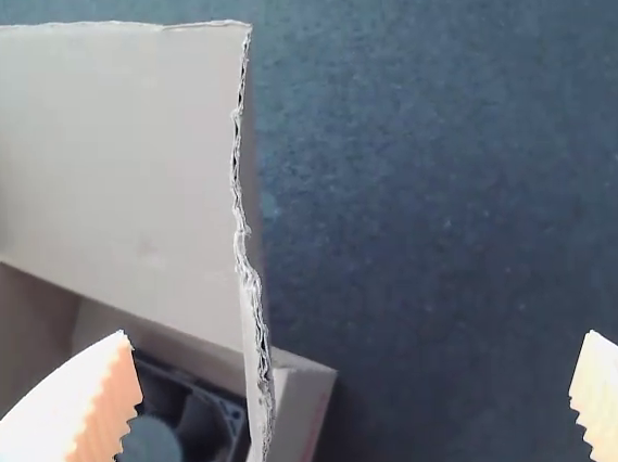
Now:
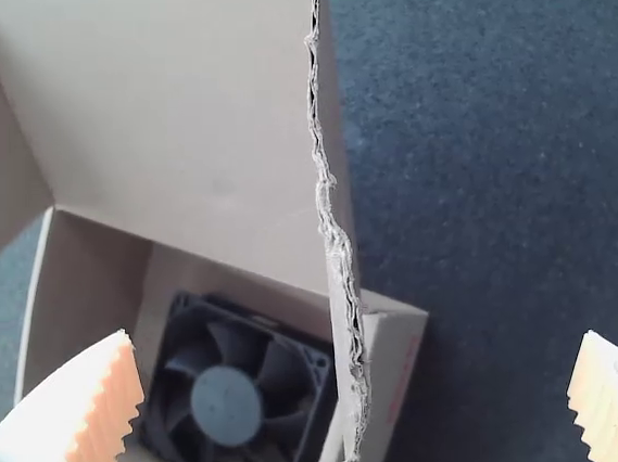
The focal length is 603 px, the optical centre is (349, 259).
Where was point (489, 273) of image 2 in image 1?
[394, 336]
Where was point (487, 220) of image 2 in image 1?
[392, 286]
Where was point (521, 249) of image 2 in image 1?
[425, 314]
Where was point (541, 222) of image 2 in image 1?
[445, 288]
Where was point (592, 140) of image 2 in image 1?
[497, 209]
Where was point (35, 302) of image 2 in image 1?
out of view
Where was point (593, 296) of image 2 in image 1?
[495, 356]
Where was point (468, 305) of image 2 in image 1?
[374, 365]
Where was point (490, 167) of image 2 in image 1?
[397, 236]
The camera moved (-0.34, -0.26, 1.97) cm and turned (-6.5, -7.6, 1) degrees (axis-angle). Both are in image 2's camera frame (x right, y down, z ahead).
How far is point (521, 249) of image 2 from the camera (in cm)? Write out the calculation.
Match in image 1: (425, 314)
Lens distortion: too large to triangulate
Depth by eye: about 27.6 cm
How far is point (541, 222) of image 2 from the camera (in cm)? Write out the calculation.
Match in image 1: (445, 288)
Lens distortion: too large to triangulate
Depth by eye: about 27.4 cm
